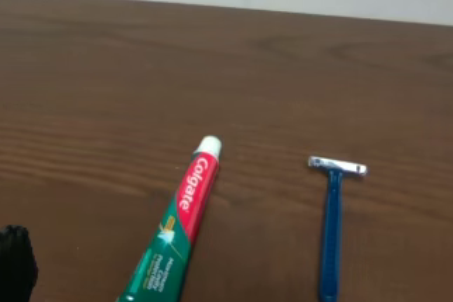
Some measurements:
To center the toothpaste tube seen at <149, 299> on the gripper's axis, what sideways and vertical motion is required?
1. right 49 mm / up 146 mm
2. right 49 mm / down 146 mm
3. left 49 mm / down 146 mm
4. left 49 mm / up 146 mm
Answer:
3
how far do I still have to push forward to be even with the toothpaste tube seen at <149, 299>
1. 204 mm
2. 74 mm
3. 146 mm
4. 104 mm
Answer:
4
